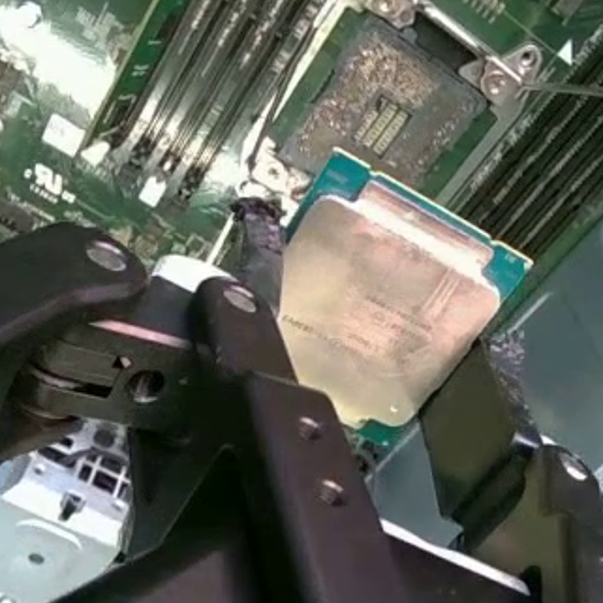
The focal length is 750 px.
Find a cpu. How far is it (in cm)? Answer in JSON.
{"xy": [389, 286], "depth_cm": 14.1}
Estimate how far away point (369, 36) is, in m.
0.248
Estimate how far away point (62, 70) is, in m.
0.261
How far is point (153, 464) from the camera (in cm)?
10.6
